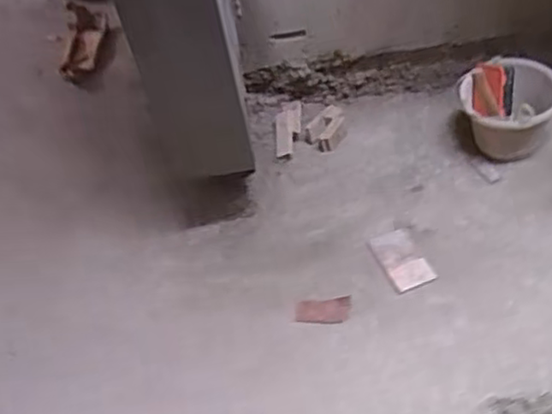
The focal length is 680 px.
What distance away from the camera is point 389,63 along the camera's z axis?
1.687 m

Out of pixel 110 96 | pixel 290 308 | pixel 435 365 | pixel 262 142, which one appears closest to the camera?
pixel 435 365

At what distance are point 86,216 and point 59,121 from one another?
1.258 feet

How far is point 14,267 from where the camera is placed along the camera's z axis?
1558 mm

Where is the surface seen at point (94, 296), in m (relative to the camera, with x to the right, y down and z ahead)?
(-0.360, 0.185, 1.468)

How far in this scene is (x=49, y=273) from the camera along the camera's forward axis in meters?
1.531

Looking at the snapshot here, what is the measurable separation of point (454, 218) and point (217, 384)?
61.0 centimetres

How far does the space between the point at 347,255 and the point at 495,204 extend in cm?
36.2

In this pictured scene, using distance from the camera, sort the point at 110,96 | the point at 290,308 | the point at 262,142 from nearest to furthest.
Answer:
the point at 290,308, the point at 262,142, the point at 110,96

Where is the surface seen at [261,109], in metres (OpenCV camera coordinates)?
(-0.029, -0.235, 1.712)

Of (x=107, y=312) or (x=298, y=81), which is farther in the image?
(x=298, y=81)

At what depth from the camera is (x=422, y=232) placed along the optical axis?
1.450m

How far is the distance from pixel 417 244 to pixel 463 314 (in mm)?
201

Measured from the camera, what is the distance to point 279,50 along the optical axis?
1.608 metres

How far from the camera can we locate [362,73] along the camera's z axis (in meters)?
1.705

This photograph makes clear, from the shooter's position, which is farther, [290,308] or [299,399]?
[290,308]

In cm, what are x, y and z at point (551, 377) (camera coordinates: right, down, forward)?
(50.9, 31.7, 118.5)

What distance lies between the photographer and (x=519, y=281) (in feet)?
4.379

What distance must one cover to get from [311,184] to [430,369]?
0.542 metres

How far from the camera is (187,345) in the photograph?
1374mm

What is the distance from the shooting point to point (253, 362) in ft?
4.367

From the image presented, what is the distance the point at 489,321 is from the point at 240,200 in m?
0.588

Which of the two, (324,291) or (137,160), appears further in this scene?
(137,160)
